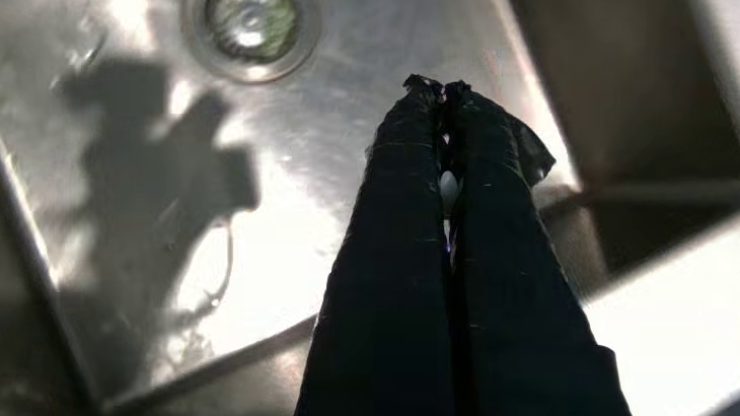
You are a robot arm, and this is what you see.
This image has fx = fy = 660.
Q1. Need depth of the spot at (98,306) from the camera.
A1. 536mm

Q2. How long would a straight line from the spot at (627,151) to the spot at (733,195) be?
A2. 106mm

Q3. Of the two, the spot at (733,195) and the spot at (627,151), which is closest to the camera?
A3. the spot at (733,195)

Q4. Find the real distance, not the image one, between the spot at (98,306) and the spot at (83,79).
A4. 183mm

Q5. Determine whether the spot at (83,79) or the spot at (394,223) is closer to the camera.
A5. the spot at (394,223)

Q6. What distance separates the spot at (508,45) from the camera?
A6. 607mm

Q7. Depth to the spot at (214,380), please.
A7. 551mm

